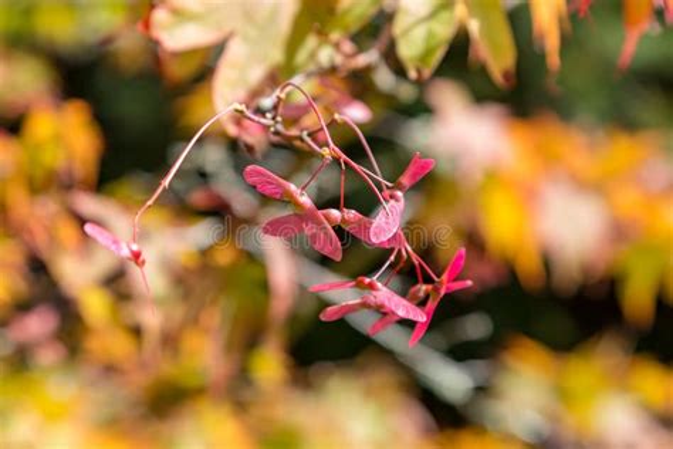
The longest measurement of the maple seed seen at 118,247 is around 0.9 in.
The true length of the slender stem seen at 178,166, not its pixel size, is 1.6 in.
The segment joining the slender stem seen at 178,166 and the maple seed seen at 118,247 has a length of 1.0 in.
